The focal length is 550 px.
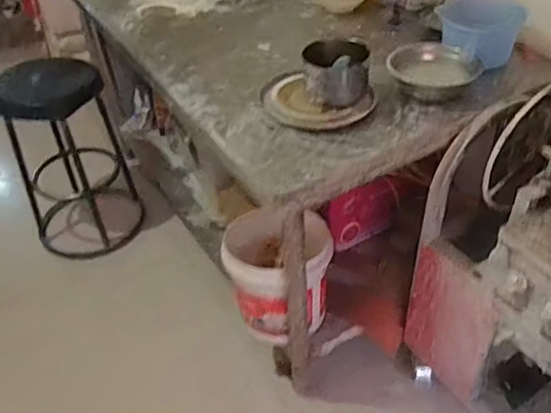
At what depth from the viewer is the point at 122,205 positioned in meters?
2.128

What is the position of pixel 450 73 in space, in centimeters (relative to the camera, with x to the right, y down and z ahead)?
(37.3, -28.3, 116.1)

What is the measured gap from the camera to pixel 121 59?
7.381 feet

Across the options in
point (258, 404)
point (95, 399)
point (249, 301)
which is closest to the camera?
point (249, 301)

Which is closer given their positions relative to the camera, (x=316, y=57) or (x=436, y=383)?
(x=316, y=57)

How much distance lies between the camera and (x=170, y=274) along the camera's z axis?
1985 millimetres

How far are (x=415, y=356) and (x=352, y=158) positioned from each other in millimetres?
738

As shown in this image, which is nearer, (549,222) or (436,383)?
(549,222)

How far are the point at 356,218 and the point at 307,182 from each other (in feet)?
2.277

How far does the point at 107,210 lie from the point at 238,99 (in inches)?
41.75

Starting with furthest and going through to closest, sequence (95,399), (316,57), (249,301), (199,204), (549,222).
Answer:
(199,204), (95,399), (249,301), (316,57), (549,222)

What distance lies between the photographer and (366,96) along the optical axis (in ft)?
3.779

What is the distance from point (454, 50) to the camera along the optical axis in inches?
46.40

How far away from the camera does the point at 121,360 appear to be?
6.023ft

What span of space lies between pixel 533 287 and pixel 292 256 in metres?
0.477

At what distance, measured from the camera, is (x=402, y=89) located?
1.174 meters

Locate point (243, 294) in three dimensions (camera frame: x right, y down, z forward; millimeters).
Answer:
(-79, 219, 1387)

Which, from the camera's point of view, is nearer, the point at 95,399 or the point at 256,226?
the point at 256,226

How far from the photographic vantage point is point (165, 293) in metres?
1.949

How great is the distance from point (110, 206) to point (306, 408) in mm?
1057

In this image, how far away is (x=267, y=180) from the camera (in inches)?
39.17

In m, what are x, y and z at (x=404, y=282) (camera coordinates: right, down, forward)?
(0.367, 0.216, 1.557)

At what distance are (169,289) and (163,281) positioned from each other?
0.180 ft
